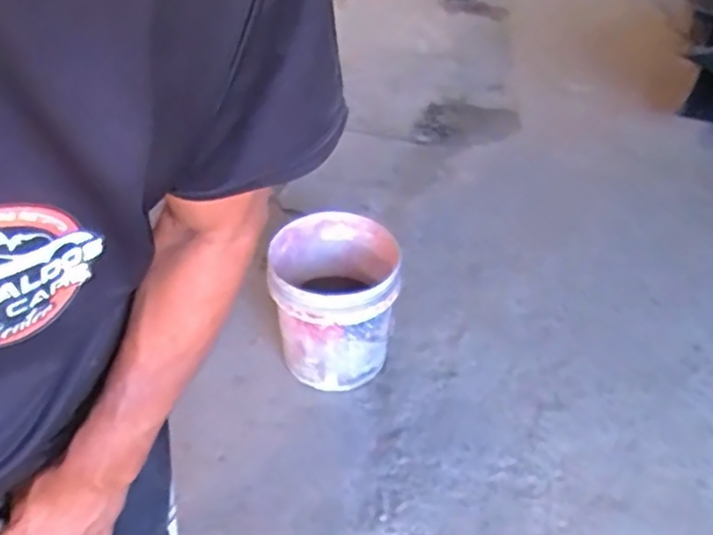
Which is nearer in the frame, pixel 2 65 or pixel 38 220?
pixel 2 65

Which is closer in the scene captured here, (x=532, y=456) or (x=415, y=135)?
(x=532, y=456)

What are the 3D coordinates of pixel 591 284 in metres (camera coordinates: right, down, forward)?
(0.631, 0.046, 1.741)

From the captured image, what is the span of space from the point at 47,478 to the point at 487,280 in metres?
1.399

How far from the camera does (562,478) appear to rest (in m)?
1.294

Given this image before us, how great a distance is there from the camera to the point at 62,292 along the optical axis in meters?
0.302

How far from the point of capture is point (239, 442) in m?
1.372

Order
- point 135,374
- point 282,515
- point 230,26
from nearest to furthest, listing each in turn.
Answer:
point 230,26
point 135,374
point 282,515

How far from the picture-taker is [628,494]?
4.147 ft

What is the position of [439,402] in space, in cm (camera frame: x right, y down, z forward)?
(18.4, 29.9, 143.6)

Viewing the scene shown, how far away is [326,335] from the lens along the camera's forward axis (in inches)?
53.09

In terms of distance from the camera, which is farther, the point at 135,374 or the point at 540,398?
the point at 540,398

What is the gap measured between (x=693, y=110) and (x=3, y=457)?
2.180 m

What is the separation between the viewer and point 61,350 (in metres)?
0.338

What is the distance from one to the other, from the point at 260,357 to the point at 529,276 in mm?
761

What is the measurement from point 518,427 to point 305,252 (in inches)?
24.65

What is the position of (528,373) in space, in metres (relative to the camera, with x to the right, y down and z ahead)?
(0.400, 0.246, 1.510)

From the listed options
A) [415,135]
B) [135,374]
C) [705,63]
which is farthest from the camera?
[415,135]

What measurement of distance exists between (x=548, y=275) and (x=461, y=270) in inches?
9.33

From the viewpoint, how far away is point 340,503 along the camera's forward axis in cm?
127.9

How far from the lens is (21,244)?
267 millimetres

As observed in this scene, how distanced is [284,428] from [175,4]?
4.132ft

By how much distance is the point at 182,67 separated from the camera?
0.833 feet
